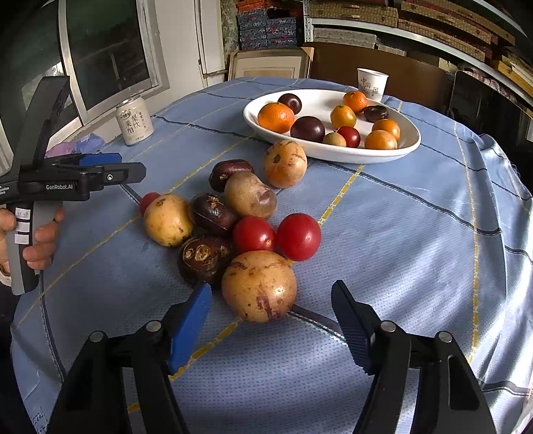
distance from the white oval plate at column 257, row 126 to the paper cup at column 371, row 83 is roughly 330 mm
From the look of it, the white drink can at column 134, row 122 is 316 mm from the camera.
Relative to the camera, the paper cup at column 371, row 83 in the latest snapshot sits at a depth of 358 mm.
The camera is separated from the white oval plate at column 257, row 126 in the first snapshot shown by 229 mm.
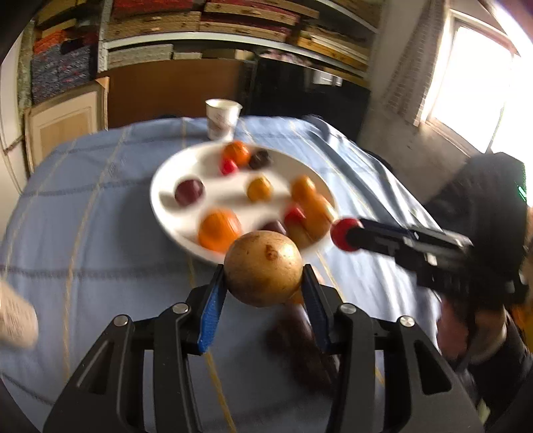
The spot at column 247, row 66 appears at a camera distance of 980 mm.
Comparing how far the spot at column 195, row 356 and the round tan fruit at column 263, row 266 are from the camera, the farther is the spot at column 195, row 356.
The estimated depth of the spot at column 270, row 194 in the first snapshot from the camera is 158 mm.
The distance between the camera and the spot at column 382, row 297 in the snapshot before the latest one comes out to 123 mm.
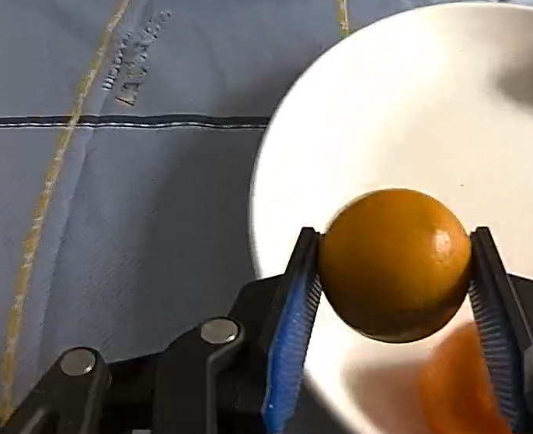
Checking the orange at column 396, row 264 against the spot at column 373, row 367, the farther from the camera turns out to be the spot at column 373, row 367.
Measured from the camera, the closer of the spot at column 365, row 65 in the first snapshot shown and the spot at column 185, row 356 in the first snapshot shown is the spot at column 185, row 356 in the first snapshot shown.
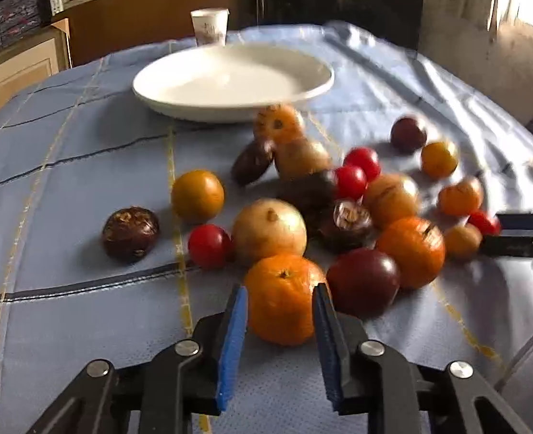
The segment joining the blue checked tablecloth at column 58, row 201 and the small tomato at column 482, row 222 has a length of 366 mm.
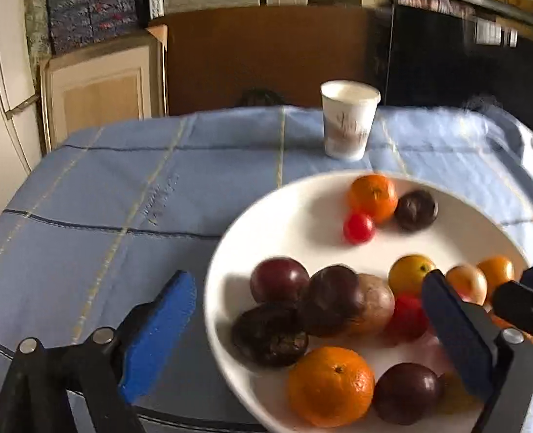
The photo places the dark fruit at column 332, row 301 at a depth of 149 mm.
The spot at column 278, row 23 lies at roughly 957 mm from the camera.
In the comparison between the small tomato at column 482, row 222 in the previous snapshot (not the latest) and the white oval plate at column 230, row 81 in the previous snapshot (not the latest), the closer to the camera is the small tomato.
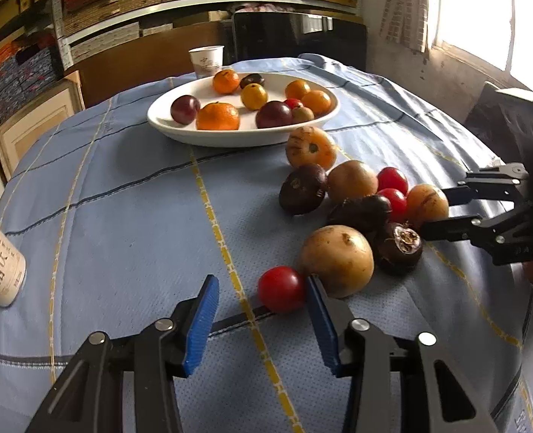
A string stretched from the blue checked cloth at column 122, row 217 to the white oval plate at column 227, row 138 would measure 121 mm.
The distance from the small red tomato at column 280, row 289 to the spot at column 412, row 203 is 129 mm.
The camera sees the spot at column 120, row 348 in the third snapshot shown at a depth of 191 mm.
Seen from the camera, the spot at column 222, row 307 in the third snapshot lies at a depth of 196 mm.
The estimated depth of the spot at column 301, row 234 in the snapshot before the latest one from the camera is 260 mm.
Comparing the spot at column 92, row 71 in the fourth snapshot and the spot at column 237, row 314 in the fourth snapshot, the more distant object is the spot at column 92, row 71 in the fourth snapshot.
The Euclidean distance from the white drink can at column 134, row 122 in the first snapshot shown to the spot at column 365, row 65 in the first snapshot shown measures 1240 mm.
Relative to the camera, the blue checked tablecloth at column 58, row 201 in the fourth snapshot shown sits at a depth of 226 mm.
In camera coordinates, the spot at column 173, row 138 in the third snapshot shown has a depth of 243 mm.
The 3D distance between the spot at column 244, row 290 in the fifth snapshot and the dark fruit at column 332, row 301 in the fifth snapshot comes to 81 mm.
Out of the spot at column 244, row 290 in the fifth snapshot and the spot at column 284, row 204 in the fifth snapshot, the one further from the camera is the spot at column 284, row 204 in the fifth snapshot.
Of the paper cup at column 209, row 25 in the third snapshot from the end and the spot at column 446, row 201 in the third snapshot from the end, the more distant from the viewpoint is the paper cup at column 209, row 25 in the third snapshot from the end.
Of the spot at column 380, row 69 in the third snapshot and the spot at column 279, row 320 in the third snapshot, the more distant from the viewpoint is the spot at column 380, row 69 in the third snapshot.
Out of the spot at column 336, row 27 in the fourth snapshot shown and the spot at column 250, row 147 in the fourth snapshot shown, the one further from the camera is the spot at column 336, row 27 in the fourth snapshot shown.
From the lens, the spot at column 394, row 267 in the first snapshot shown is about 138 mm away.
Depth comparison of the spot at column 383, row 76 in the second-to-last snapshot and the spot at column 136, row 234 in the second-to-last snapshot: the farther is the spot at column 383, row 76 in the second-to-last snapshot.
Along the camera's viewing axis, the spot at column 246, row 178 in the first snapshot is 156 mm out.
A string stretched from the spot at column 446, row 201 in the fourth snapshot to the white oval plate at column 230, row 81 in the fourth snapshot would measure 317 mm.
